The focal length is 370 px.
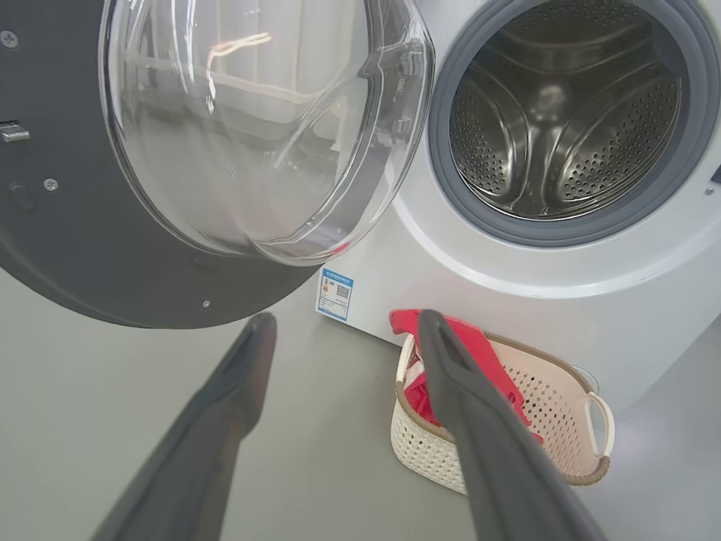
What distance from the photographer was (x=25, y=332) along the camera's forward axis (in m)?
0.64

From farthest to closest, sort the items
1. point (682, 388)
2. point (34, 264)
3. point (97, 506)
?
point (682, 388), point (97, 506), point (34, 264)

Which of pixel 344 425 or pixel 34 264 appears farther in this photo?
pixel 344 425

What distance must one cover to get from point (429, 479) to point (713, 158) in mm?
561

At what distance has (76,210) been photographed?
23.1 centimetres

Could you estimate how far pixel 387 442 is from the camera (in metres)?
0.59

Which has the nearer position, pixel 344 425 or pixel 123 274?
pixel 123 274

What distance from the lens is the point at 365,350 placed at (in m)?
0.75

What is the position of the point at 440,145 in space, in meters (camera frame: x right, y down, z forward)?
(0.119, -0.185, 0.542)

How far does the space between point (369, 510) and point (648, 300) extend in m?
0.48

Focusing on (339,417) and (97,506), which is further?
(339,417)

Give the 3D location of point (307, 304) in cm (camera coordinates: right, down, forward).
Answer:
(-11.9, 7.9, 83.4)

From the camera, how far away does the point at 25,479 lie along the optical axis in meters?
0.45

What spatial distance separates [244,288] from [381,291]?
338 mm

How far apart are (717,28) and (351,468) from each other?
700 mm

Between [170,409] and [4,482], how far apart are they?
216mm

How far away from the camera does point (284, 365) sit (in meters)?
0.68

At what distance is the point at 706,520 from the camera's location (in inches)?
22.20

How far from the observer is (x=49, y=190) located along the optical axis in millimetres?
215

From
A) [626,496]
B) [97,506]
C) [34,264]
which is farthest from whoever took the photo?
[626,496]

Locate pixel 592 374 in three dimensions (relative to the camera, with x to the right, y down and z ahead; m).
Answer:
(0.377, 0.170, 0.605)

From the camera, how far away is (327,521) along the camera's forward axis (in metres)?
0.48

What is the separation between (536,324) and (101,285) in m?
0.59
